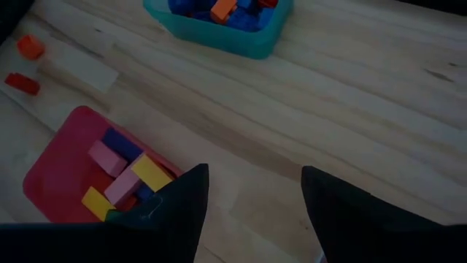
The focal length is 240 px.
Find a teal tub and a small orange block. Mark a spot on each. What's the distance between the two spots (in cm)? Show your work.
Teal tub: at (249, 44), depth ≈ 29.0 cm
Small orange block: at (31, 47), depth ≈ 42.6 cm
Offset in the image plane ≈ 38.9 cm
Depth offset = 42.6 - 29.0 = 13.6 cm
Straight-line distance = sqrt(offset in the image plane^2 + depth offset^2) = sqrt(38.9^2 + 13.6^2) = 41.2 cm
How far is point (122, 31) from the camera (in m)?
0.41
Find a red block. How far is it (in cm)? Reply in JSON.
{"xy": [25, 84], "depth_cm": 40.2}
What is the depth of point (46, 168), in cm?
29.8
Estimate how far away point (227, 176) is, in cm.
29.6
